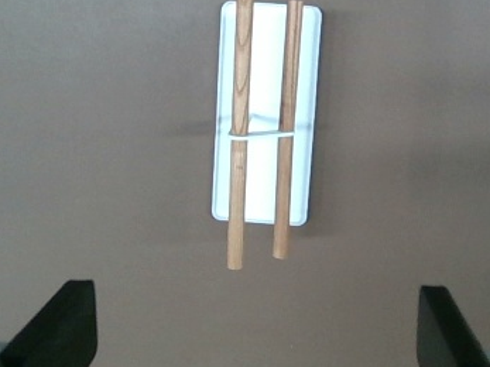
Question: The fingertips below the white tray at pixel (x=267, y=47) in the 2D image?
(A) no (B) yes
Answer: B

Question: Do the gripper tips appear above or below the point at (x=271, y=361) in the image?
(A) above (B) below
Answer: A

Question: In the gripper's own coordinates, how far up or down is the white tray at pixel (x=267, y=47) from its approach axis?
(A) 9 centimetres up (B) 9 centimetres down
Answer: A

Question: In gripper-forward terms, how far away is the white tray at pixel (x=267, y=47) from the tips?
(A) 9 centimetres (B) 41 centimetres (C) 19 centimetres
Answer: B

